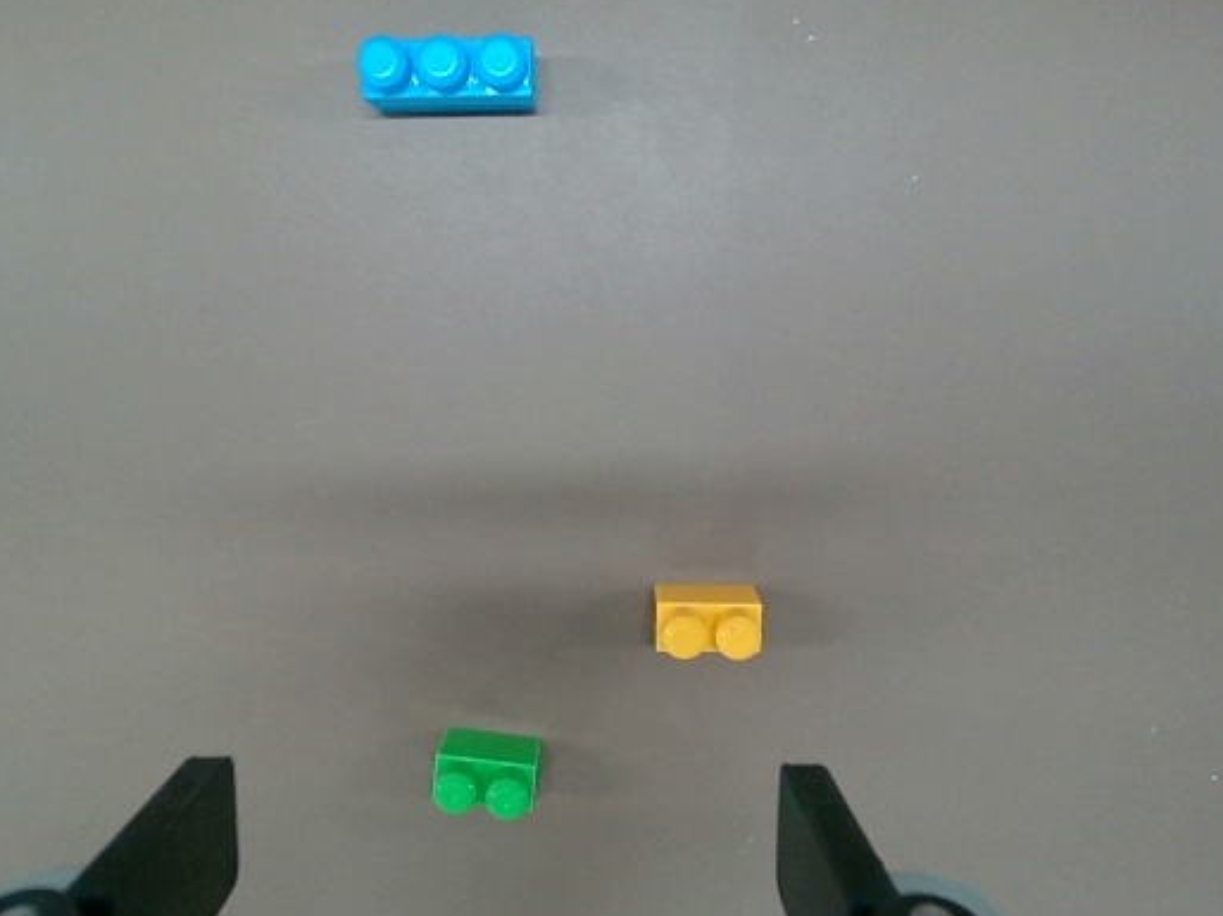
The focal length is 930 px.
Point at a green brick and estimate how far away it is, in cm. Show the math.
Pixel: (486, 774)
Endpoints: (433, 768), (538, 779)
Size in the image = √((538 - 433)² + (779 - 768)²) = 106 px
True size ≈ 6.4 cm
Depth = focal length · true size / size in the image = 930 · 6.4 / 106 = 56.2 cm
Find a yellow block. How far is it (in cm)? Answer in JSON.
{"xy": [710, 622], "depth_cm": 54.6}
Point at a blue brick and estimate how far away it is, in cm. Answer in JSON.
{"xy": [448, 72], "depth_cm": 49.2}
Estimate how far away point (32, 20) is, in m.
0.539
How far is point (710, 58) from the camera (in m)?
0.532
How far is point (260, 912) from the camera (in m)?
0.631
